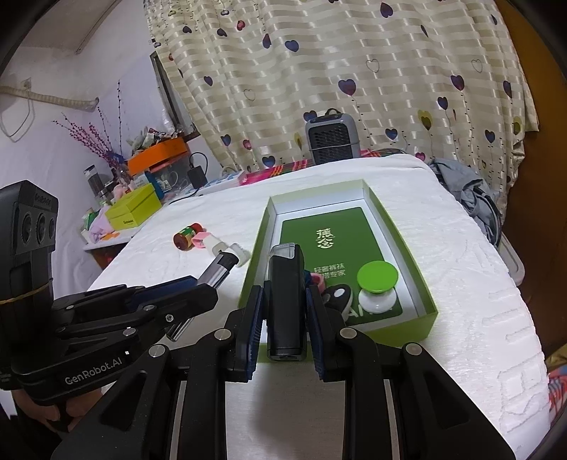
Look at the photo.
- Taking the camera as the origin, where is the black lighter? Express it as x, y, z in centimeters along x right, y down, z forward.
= (0.2, 3.2, 10.5)
